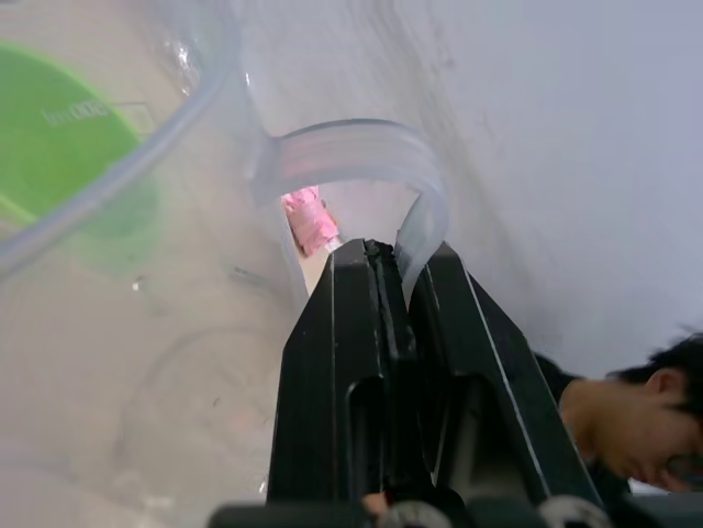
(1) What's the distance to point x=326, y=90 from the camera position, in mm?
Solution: 537 mm
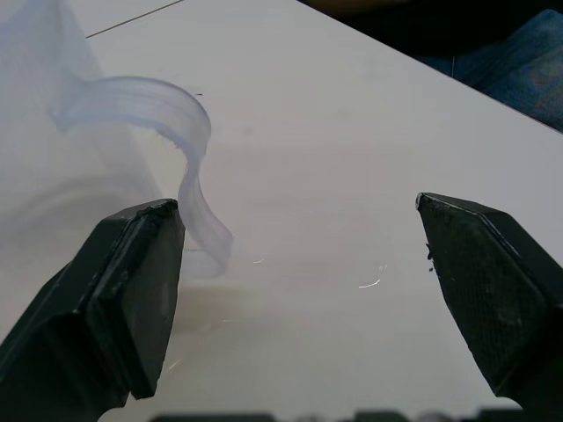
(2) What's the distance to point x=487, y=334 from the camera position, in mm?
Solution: 68 mm
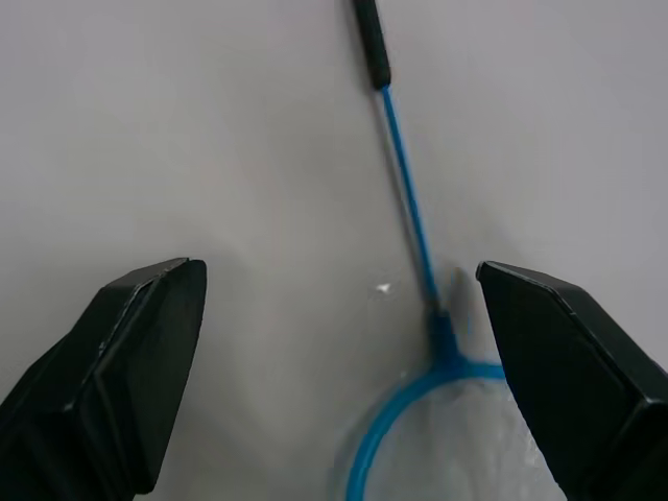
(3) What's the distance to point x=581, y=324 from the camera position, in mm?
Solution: 65 mm
